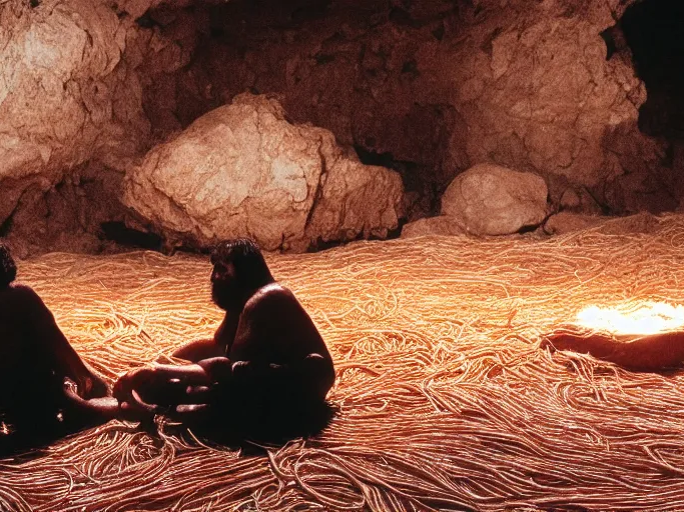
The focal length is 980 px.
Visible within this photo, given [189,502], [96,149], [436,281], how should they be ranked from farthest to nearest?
[96,149] → [436,281] → [189,502]

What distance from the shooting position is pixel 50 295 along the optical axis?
654 centimetres

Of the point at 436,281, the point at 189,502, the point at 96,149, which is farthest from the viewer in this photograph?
the point at 96,149

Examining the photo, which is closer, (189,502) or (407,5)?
(189,502)

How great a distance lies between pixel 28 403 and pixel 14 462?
0.89 feet

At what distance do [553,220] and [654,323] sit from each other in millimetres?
3164

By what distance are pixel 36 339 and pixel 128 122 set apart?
4309 millimetres

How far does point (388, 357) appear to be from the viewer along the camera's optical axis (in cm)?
504

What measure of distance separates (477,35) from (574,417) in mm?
5021

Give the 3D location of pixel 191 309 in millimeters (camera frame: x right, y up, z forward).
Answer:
(-928, -332, 6123)

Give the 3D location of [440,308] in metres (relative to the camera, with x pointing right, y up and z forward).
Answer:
(0.60, -0.32, 5.96)

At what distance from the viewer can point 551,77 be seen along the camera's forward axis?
8231mm

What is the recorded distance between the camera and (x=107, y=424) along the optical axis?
163 inches

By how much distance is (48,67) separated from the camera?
23.8 ft

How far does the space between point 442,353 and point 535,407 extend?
2.85 ft

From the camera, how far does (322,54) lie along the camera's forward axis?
27.9 feet

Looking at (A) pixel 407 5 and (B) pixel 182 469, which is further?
(A) pixel 407 5

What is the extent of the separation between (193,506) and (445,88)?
594 centimetres

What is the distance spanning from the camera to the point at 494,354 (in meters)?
5.01

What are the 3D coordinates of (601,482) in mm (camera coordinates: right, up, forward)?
(949, -831, 3529)

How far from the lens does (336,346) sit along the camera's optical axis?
5229 mm

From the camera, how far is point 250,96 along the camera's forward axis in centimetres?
816
